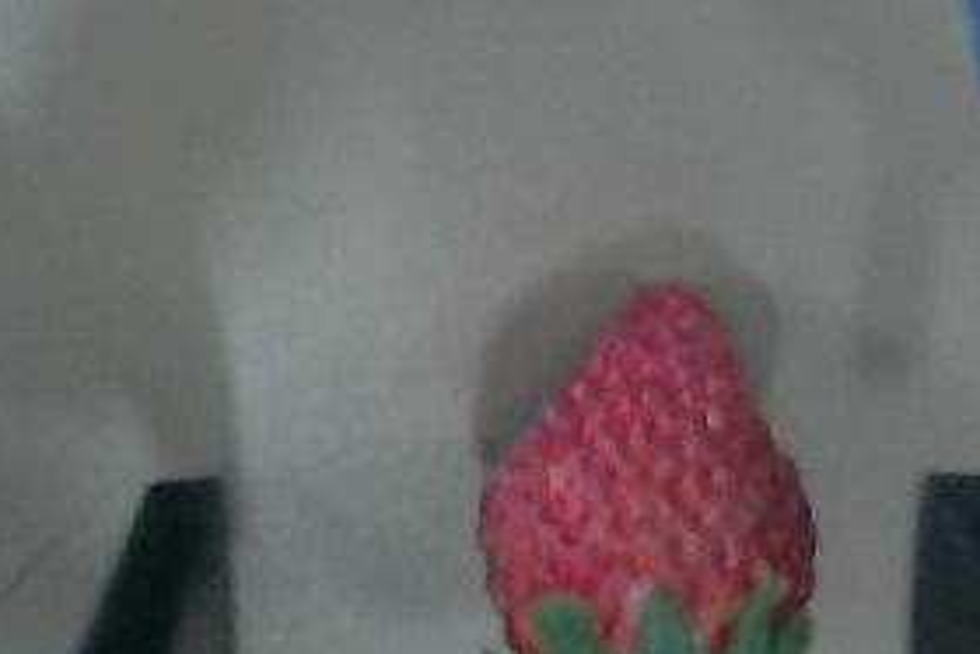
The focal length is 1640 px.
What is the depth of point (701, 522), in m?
0.141
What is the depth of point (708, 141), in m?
0.152
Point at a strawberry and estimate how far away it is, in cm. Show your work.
Position in the image: (645, 522)
Opposite edges: (481, 508), (810, 508)
Span in pixels = 810 - 481 = 329 px
Physical span: about 2.9 cm
Distance = focal length * physical span / span in pixels = 1640 * 2.9 / 329 = 14.5 cm
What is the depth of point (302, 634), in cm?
16.6
